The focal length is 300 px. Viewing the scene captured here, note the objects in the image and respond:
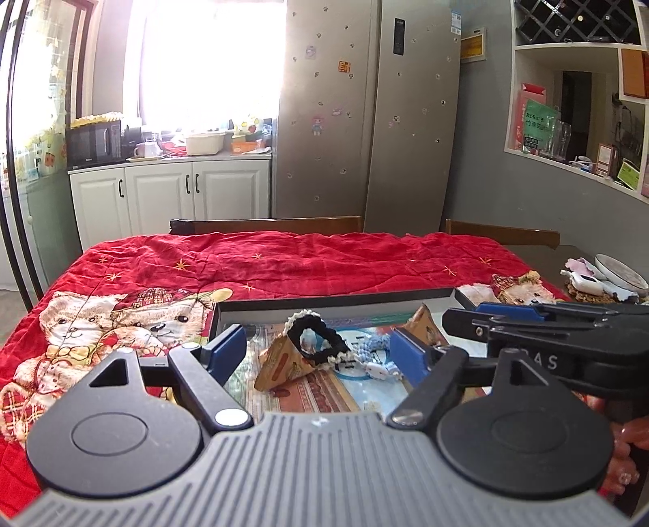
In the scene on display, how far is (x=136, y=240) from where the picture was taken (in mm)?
533

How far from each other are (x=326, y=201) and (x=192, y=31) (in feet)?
5.393

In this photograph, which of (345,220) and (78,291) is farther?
(345,220)

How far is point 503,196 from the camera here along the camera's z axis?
1197mm

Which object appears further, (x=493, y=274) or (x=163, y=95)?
(x=163, y=95)

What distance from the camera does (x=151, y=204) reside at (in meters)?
1.601

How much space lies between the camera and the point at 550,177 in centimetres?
91.6

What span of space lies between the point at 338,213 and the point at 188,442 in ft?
4.765

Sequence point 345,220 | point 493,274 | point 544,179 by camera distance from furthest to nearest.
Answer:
point 544,179
point 345,220
point 493,274

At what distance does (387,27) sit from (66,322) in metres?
1.585

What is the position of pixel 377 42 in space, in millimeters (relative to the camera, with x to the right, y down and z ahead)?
(264, -1010, 1139)

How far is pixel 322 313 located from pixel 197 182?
1.531m

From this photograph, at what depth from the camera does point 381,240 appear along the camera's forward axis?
2.021 feet

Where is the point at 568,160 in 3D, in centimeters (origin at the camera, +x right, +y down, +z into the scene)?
(103.6, -40.9, 90.0)

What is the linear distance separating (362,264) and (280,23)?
1.399 meters

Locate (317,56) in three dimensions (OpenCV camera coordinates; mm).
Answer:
(-17, -896, 1131)

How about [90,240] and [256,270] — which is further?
[90,240]

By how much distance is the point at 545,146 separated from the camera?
95.1 centimetres

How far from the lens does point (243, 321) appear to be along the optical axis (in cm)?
34.3

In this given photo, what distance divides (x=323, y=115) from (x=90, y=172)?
1459 mm

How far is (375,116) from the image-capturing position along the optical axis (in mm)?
1301

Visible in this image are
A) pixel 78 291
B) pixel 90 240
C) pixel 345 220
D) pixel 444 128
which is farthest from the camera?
pixel 90 240

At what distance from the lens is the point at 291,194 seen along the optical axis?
1400 millimetres
